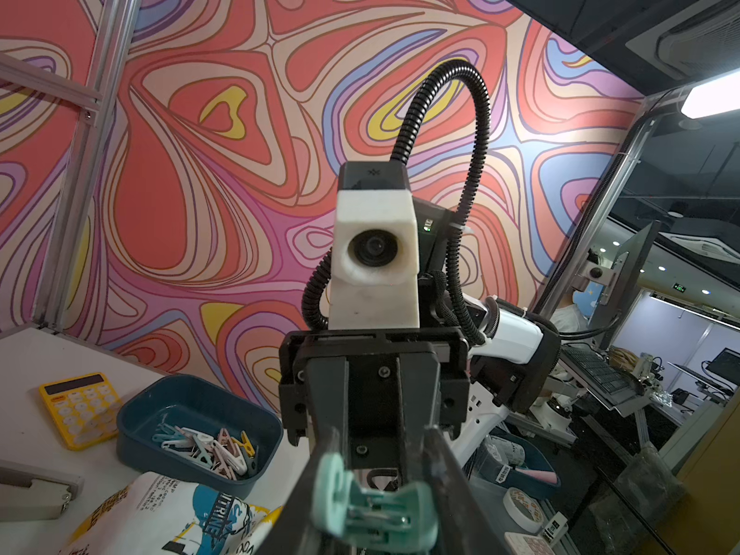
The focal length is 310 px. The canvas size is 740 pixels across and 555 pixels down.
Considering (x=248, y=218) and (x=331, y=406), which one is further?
(x=248, y=218)

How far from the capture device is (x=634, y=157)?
2.127 ft

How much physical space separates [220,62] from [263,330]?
0.524 metres

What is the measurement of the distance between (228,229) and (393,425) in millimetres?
628

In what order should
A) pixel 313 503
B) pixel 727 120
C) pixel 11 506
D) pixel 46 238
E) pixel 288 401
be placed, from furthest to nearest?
pixel 46 238, pixel 727 120, pixel 11 506, pixel 288 401, pixel 313 503

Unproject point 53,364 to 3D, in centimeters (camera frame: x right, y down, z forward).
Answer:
(-58.8, 15.2, 59.9)

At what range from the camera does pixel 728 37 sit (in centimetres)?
156.2

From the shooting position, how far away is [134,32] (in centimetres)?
60.2

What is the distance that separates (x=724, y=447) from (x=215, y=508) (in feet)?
8.733

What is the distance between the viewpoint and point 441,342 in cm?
18.1

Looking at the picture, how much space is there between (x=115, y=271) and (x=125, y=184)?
18.1cm

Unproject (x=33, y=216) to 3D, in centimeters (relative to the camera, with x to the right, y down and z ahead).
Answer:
(-63.3, -10.8, 60.4)

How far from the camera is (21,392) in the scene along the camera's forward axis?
529mm

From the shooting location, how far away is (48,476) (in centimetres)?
41.7

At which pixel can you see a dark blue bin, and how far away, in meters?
[193,413], 0.624 meters

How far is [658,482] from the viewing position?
189.6cm

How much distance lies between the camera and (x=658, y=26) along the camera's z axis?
5.822 ft

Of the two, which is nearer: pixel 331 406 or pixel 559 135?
pixel 331 406
